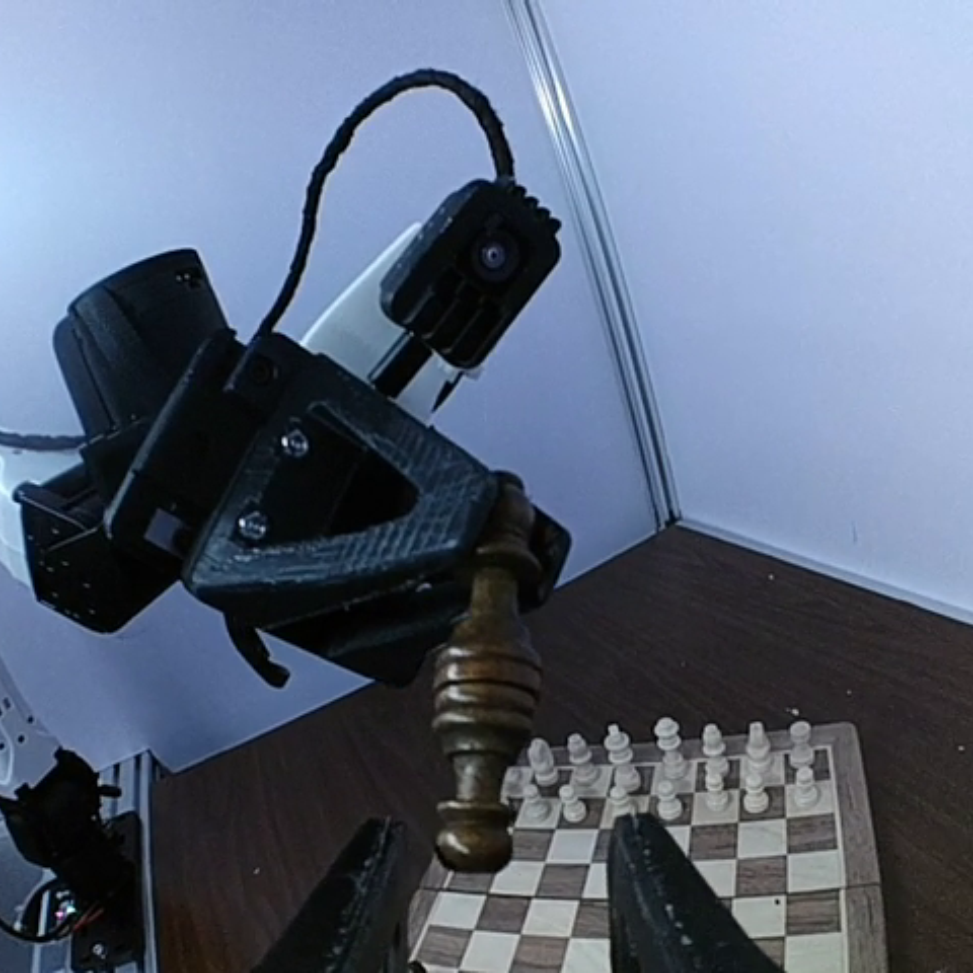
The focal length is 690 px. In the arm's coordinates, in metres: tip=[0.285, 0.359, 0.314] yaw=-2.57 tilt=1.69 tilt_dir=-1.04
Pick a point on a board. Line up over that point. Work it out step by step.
Board: pixel (793, 870)
Going straight down, the gripper lands at: (509, 848)
Error right in the picture ~ 0.095 m
Error up in the picture ~ 0.179 m (as if seen from straight overhead; perspective puts the point's pixel below the landing spot)
Picture right, in the arm's axes = (cos(yaw), sin(yaw)) = (cos(-2.57), sin(-2.57)) = (-0.841, -0.541)
Picture up, in the arm's axes = (-sin(yaw), cos(yaw)) = (0.541, -0.841)
Move = error right * picture right + error up * picture up = 0.095 * (-0.841, -0.541) + 0.179 * (0.541, -0.841) = (0.017, -0.202) m
Target = tip + move = (0.285, 0.359) + (0.017, -0.202) = (0.302, 0.157) m
Distance to move = sqrt(0.017**2 + (-0.202)**2) = 0.203 m
Already lined up (within 0.02 m)? 0.203 >= 0.02, so no
